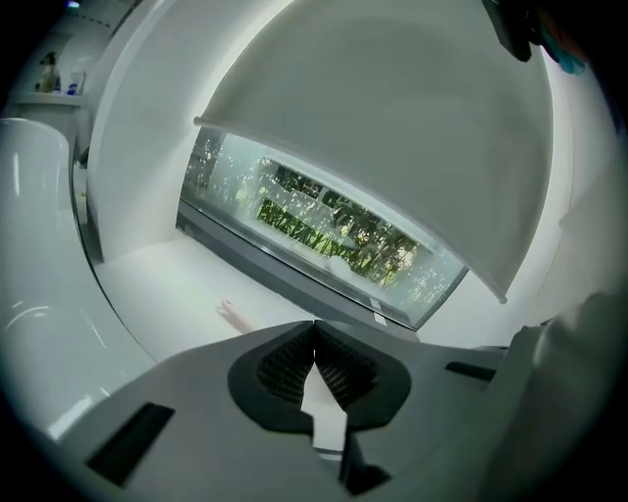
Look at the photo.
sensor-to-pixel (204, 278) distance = 0.297m
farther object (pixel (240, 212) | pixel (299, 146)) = Pixel (240, 212)
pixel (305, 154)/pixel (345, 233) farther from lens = Pixel (345, 233)
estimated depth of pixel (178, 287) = 0.240m
